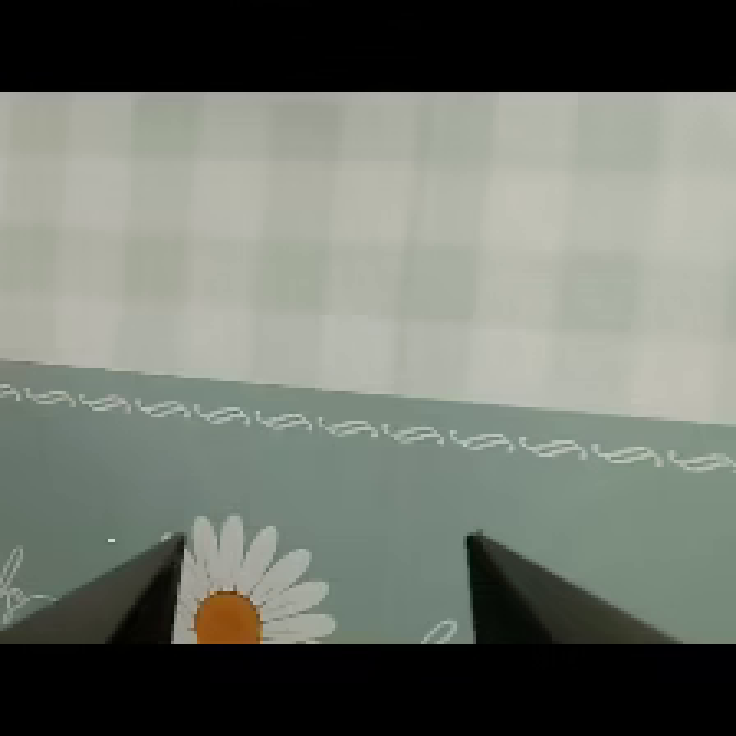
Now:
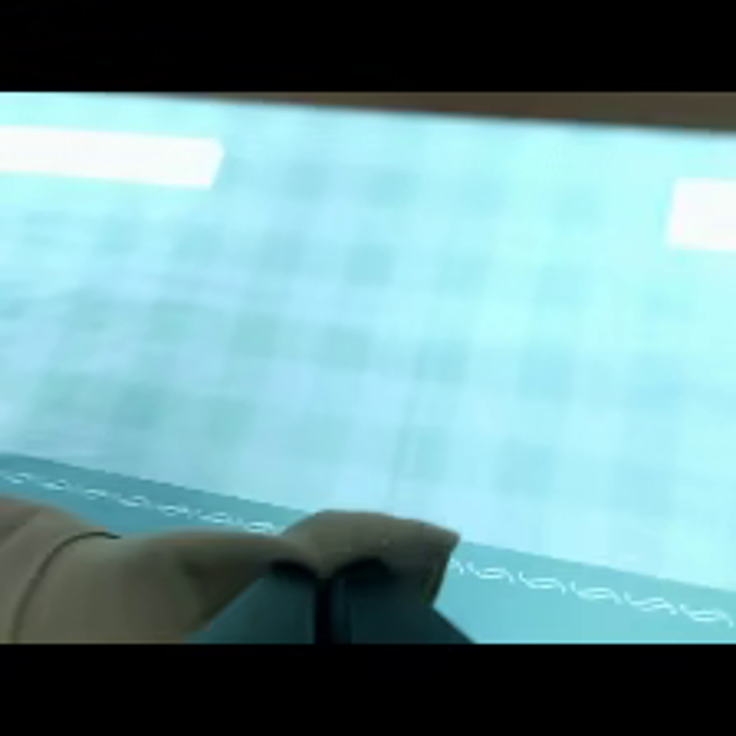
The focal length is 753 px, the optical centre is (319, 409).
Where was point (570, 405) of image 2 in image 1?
[656, 193]
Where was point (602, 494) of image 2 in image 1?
[712, 323]
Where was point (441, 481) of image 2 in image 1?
[473, 331]
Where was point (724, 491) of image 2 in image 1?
out of view
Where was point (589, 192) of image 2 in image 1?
out of view
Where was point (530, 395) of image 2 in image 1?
[595, 185]
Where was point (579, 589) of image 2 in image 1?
[683, 466]
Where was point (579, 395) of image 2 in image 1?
[671, 175]
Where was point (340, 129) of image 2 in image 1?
out of view
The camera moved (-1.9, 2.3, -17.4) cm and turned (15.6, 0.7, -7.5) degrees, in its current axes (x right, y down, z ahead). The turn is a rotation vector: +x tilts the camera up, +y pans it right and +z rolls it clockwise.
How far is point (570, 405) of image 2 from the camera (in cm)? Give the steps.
Same point in image 1: (656, 193)
Lens distortion: small
With the camera's turn undone = (656, 193) rotated by (-15.6, -0.7, 7.5) degrees = (646, 447)
Parallax in x = 646 - 570 = 76 px
Pixels from centre = 646 - 319 = 327 px
Depth = (focal length * move right - pixels from centre * move ahead) / parallax = (753 * (-1.9) - 327 * (-17.4)) / 76 = (-1430.7 - (-5689.8)) / 76 = 4259.1 / 76 = 56.0 cm
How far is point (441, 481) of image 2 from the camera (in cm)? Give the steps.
Same point in image 1: (473, 331)
Lens distortion: small
With the camera's turn undone = (473, 331) rotated by (-15.6, -0.7, 7.5) degrees = (461, 557)
Parallax in y = 557 - 481 = 76 px
Pixels from centre = 557 - 409 = 148 px
Depth = (focal length * move down - pixels from centre * move ahead) / parallax = (753 * 2.3 - 148 * (-17.4)) / 76 = (1731.9 - (-2575.2)) / 76 = 4307.1 / 76 = 56.7 cm
